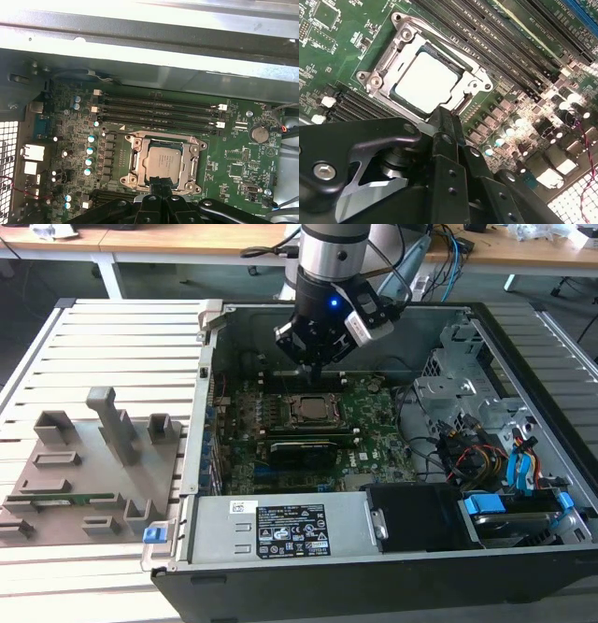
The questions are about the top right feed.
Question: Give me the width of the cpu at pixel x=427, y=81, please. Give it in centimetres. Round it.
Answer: 4 centimetres

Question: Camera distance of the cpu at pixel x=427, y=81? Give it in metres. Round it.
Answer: 0.21 metres

